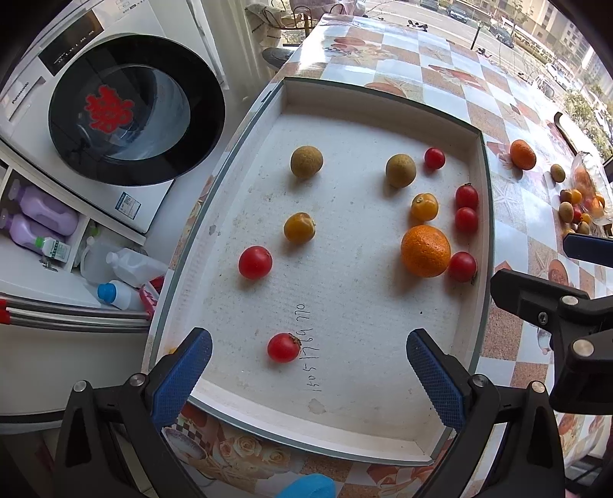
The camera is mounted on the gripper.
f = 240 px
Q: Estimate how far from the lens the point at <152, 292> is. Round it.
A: 22 in from the camera.
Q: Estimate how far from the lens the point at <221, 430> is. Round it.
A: 6 in from the camera.
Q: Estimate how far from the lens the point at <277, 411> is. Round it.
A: 6 in from the camera.
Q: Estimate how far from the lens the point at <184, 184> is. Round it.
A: 34 in from the camera.
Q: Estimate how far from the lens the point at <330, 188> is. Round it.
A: 7 in from the camera.
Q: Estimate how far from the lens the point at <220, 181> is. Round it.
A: 6 in from the camera.
